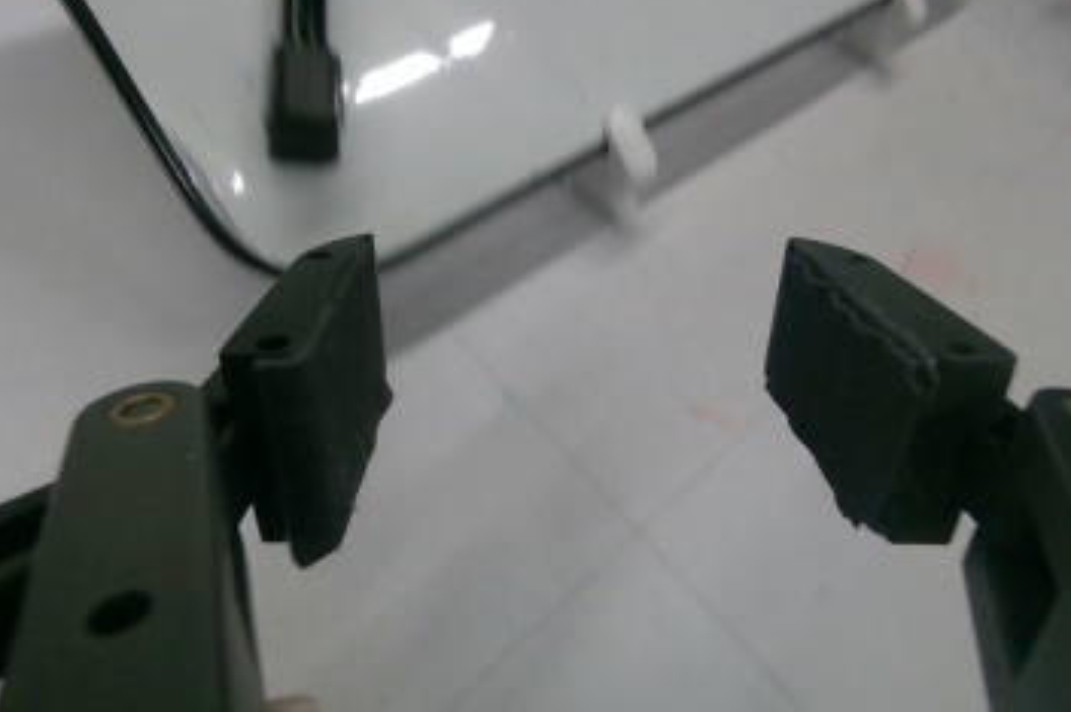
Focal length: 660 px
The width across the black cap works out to 1.4 cm.
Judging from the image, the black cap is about 2.6 cm long.
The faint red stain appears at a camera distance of 18.9 cm.
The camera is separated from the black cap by 14.8 cm.
